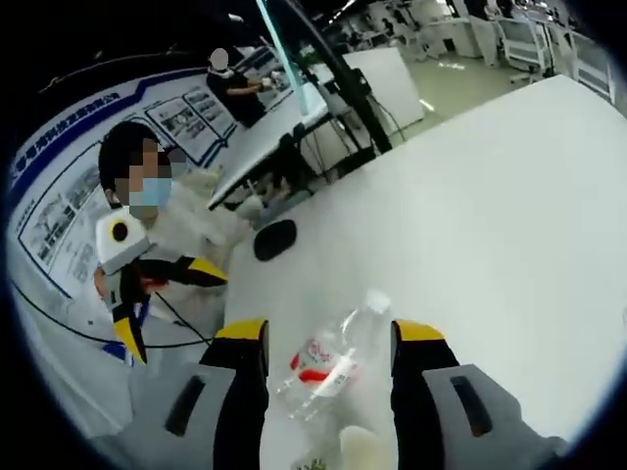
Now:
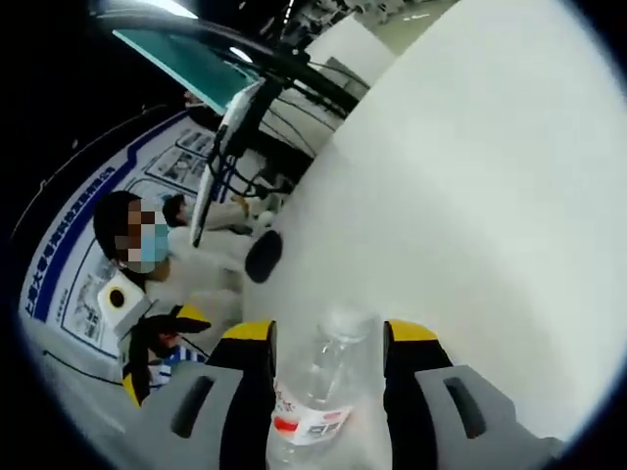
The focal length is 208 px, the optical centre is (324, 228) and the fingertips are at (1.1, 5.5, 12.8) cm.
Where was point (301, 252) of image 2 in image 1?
[313, 246]
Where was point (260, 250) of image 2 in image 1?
[273, 232]
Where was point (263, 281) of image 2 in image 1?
[267, 260]
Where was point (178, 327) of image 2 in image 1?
[182, 277]
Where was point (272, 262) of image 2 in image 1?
[283, 247]
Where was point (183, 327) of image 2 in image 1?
[190, 279]
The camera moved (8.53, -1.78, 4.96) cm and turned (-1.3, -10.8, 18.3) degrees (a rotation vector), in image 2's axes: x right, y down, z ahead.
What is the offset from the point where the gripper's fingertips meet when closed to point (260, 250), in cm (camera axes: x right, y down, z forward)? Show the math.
In image 1: (273, 232)
Lens distortion: small
With the camera's turn undone = (273, 232) rotated by (1.3, 10.8, -18.3) degrees = (316, 237)
Shift in x = 316 - 260 = 56 px
Pixels from centre = 316 - 324 = -8 px
Depth = (focal length * move right - pixels from centre * move ahead) / shift = (208 * 8.53 - (-8) * 4.96) / 56 = (1774.24 - (-39.68)) / 56 = 1813.92 / 56 = 32.4 cm
Right of the camera ~ -10.4 cm
Down from the camera ~ 3.4 cm
Offset = (right, down, depth) - fingertips = (-10.4, 3.4, 32.4) - (1.1, 5.5, 12.8) = (-11.5, -2.1, 19.6) cm
Between the fingers? no
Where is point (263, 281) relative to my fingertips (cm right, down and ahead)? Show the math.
In image 1: (267, 260)
Lens distortion: small
With the camera's turn undone = (267, 260) rotated by (1.3, 10.8, -18.3) degrees = (319, 264)
Shift in x = 319 - 263 = 56 px
Pixels from centre = 319 - 324 = -5 px
Depth = (focal length * move right - pixels from centre * move ahead) / shift = (208 * 8.53 - (-5) * 4.96) / 56 = (1774.24 - (-24.8)) / 56 = 1799.04 / 56 = 32.1 cm
Right of the camera ~ -10.0 cm
Down from the camera ~ 8.6 cm
Offset = (right, down, depth) - fingertips = (-10.0, 8.6, 32.1) - (1.1, 5.5, 12.8) = (-11.1, 3.1, 19.3) cm
Between the fingers? no
